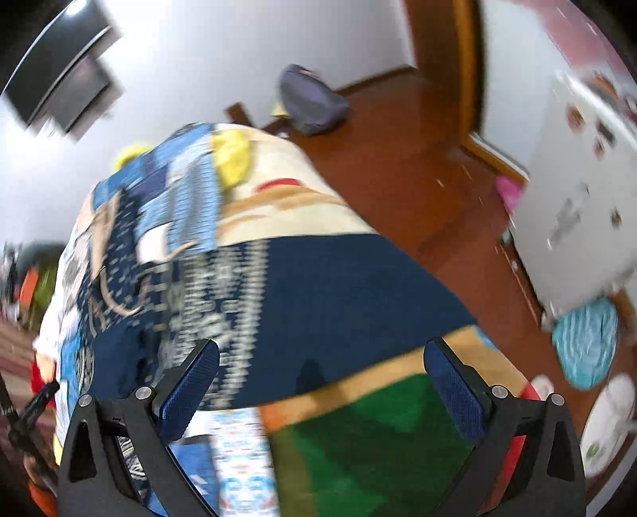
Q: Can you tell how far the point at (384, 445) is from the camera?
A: 12.9 centimeters
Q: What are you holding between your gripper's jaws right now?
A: Nothing, the jaws are open
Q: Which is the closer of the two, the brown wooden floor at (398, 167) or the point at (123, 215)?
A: the point at (123, 215)
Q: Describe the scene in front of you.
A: You are looking at a room with a reddish-brown wooden floor and a large heap of colourful clothes and fabrics in the middle. A dark bag sits on the floor near the far wall, and a white cabinet or fridge-like unit stands on the right with a teal plastic bag beside it. A dark screen is mounted on the wall at the upper left, and your open gripper is at the bottom.
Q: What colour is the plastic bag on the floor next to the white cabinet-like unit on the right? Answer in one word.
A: Teal
